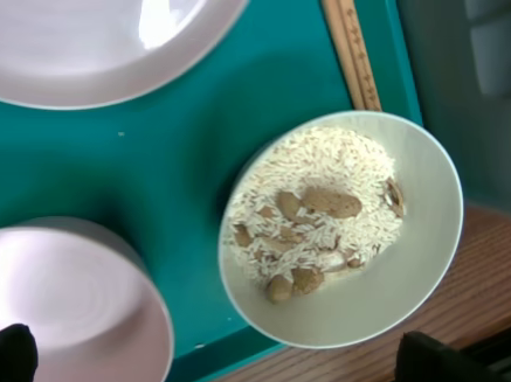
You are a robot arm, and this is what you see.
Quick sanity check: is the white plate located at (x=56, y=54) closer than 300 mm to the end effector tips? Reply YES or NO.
YES
